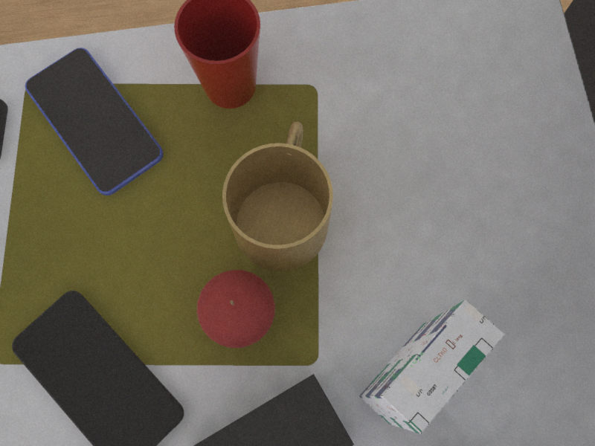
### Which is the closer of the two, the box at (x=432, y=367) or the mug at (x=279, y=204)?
the box

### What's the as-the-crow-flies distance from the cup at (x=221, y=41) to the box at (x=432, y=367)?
37.6 centimetres

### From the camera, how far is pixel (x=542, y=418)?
57.7 centimetres

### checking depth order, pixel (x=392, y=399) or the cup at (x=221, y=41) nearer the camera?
pixel (x=392, y=399)

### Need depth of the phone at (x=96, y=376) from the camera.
57.9 centimetres

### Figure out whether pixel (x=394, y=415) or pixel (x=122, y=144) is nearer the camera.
pixel (x=394, y=415)

